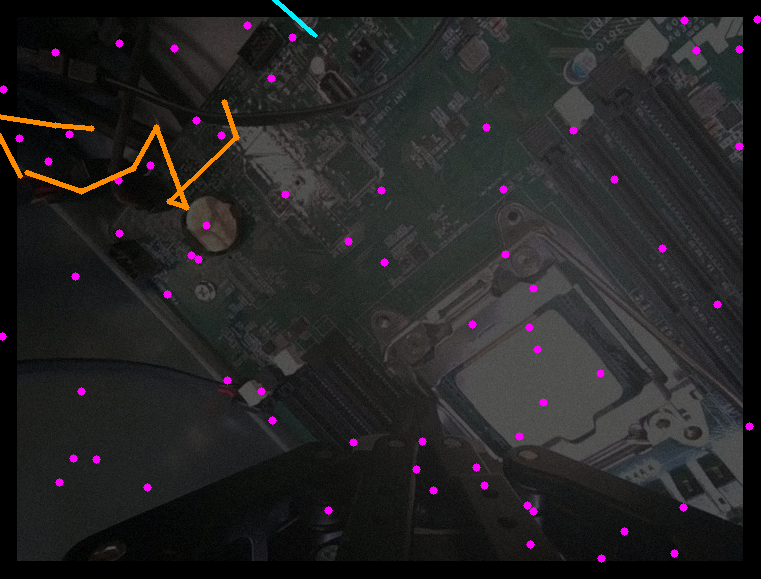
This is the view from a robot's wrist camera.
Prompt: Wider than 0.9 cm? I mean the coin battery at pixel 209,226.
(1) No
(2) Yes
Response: (2) Yes

